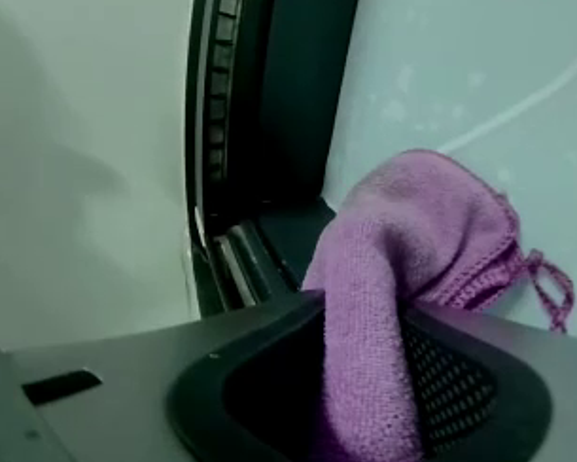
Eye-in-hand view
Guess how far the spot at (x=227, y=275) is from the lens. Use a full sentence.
The distance between the camera and the spot at (x=227, y=275) comes out to 6.6 in.
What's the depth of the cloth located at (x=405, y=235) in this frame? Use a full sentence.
The cloth located at (x=405, y=235) appears at a camera distance of 3.9 in.
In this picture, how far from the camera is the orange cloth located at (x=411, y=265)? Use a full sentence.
This photo doesn't show any orange cloth.
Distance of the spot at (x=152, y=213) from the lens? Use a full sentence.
Along the camera's viewing axis, the spot at (x=152, y=213) is 12.7 in out.
